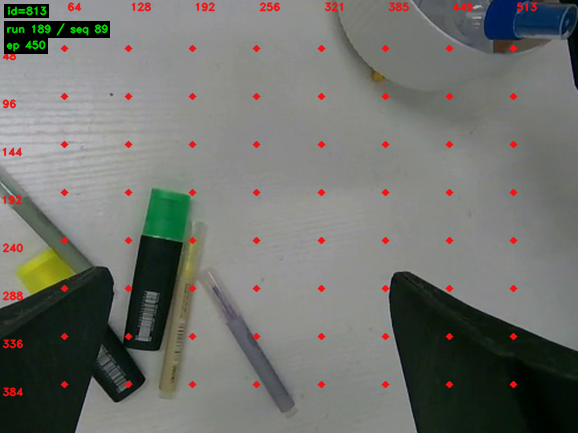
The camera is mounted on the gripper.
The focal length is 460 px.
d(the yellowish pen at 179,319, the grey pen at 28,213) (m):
0.116
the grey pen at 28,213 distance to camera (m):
0.277
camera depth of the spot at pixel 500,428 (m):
0.081
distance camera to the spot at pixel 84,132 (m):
0.298
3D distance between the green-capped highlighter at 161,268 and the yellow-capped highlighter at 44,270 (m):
0.071
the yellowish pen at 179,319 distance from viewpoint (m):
0.297
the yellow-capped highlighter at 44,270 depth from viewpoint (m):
0.271
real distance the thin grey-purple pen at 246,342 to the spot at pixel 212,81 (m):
0.185
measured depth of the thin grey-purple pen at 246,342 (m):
0.313
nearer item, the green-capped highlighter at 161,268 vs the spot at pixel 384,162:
green-capped highlighter at 161,268
